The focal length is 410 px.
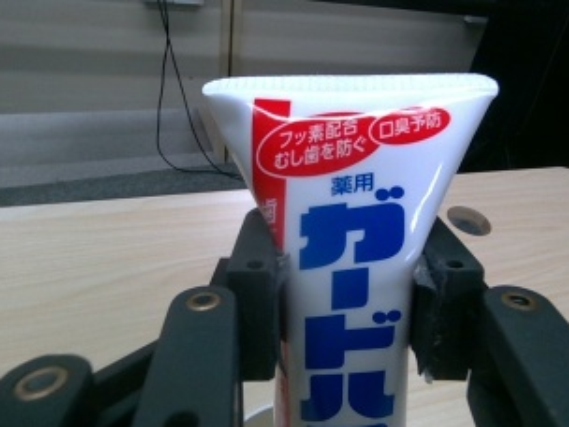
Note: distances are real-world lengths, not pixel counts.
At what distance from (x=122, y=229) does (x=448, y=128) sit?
0.338m

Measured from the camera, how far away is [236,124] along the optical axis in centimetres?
7.9

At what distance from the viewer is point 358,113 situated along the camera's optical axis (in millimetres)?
74

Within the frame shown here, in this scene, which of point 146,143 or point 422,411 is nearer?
point 422,411

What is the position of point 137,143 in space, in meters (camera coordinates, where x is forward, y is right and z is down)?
(1.400, -0.500, -0.240)

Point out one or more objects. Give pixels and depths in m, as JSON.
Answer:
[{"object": "white toothpaste tube", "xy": [350, 257], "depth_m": 0.081}]

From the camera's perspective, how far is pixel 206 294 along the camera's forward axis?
0.072m

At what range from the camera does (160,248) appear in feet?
1.153

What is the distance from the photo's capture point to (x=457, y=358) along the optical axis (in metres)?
0.080

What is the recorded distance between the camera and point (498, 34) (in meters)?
1.297

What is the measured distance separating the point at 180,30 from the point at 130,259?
1.057 metres

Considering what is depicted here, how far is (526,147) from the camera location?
1325 mm

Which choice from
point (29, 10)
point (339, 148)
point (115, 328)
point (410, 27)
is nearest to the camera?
point (339, 148)

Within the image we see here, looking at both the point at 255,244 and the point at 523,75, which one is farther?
the point at 523,75

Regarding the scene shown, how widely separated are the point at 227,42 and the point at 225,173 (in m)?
0.470

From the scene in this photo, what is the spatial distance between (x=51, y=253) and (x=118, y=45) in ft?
3.414

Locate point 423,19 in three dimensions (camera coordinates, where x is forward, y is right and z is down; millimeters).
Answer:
(1388, 486, -677)

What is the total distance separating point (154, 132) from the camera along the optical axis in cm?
139.3
